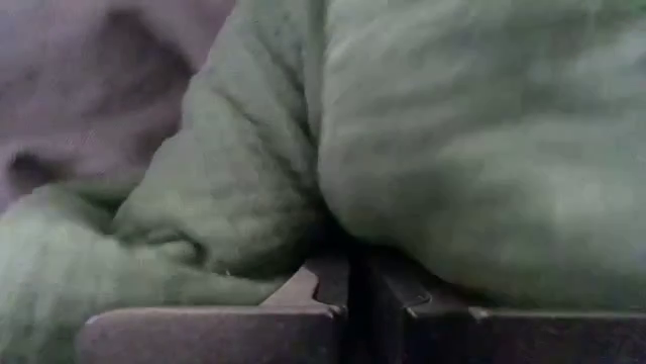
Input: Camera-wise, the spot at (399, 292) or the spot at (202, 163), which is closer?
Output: The spot at (399, 292)
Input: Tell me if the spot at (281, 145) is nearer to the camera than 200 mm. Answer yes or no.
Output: Yes
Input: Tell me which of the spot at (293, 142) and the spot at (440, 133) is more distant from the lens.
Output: The spot at (293, 142)
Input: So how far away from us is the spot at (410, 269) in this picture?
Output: ~73 mm
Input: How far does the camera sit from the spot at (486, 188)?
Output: ~61 mm
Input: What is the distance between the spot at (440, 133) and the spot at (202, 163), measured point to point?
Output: ~60 mm
